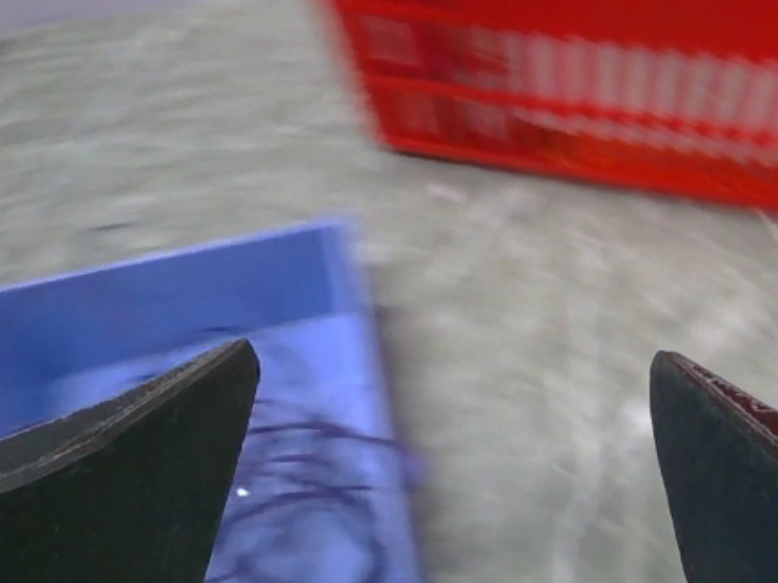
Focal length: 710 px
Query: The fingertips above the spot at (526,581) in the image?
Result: Yes
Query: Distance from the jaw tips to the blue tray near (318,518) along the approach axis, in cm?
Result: 3.3 cm
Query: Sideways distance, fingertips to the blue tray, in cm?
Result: Left: 6.4 cm
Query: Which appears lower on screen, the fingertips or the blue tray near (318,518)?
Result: The blue tray near (318,518)
